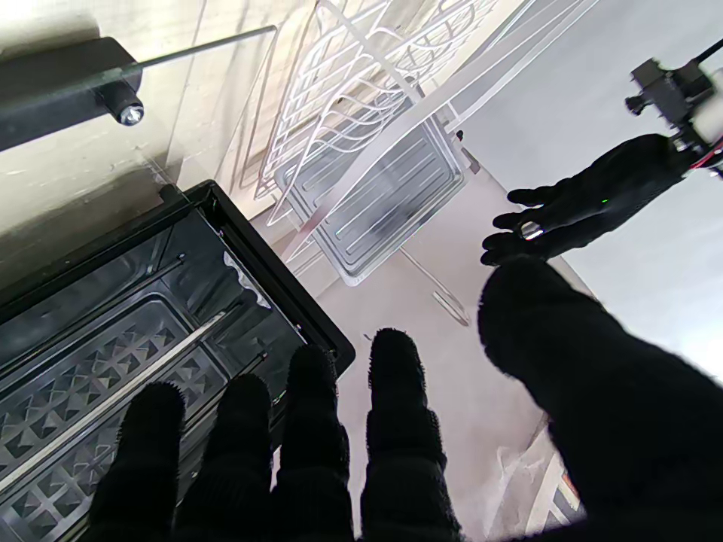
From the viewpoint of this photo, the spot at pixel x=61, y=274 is 22.2cm away.
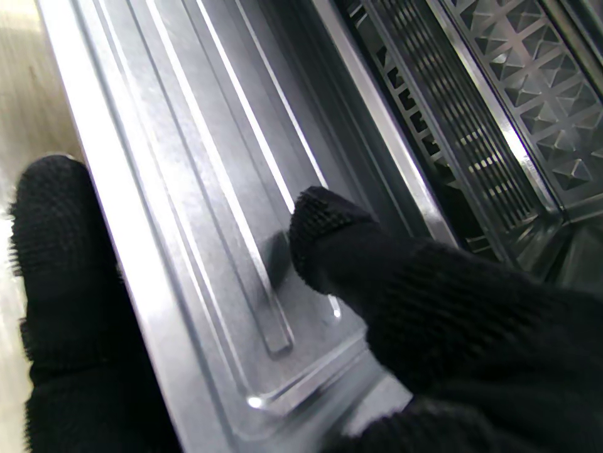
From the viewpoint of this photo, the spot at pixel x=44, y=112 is 14.4cm away.
